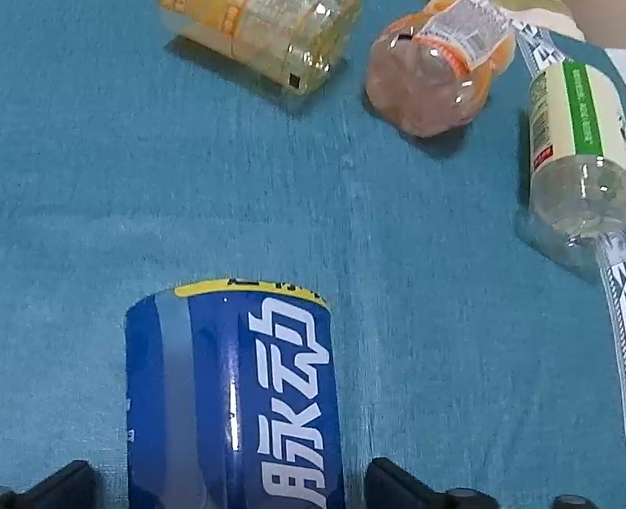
Question: please estimate depth for the teal cloth located at 5,223
Options: 17.6 centimetres | 9.4 centimetres
Answer: 17.6 centimetres

Question: How far away from the viewer does the blue-labelled plastic cup located at 234,425 sit?
Options: 21.2 centimetres | 11.1 centimetres
Answer: 11.1 centimetres

Question: distance from the blue-labelled plastic cup located at 234,425 to the teal cloth located at 5,223?
Options: 23.1 centimetres | 13.5 centimetres | 39.6 centimetres | 67.7 centimetres
Answer: 13.5 centimetres

Question: Give the depth of point 591,34 relative to the camera.
Options: 131.5 centimetres | 87.4 centimetres
Answer: 87.4 centimetres

Question: Which of point 562,228 and point 505,109 is at the front, depth-wise?
Options: point 505,109 | point 562,228
Answer: point 562,228

Question: Depth-wise, point 607,490 or point 536,7: which comes first?
Options: point 536,7 | point 607,490
Answer: point 607,490

